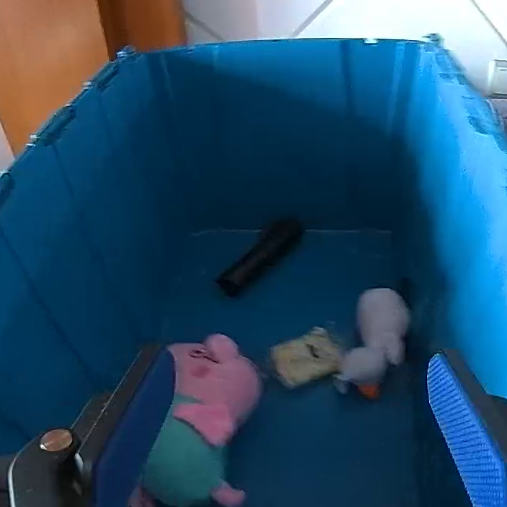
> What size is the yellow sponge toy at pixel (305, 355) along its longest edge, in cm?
8.2 cm, roughly.
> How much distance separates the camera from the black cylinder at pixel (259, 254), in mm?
It's roughly 607 mm from the lens.
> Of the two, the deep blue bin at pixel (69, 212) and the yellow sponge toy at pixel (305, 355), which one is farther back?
The yellow sponge toy is more distant.
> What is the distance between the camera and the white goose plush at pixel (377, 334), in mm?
It's 479 mm away.
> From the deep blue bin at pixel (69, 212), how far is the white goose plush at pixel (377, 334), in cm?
It comes to 34.5 cm.
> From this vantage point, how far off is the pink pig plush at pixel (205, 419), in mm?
Close to 373 mm.
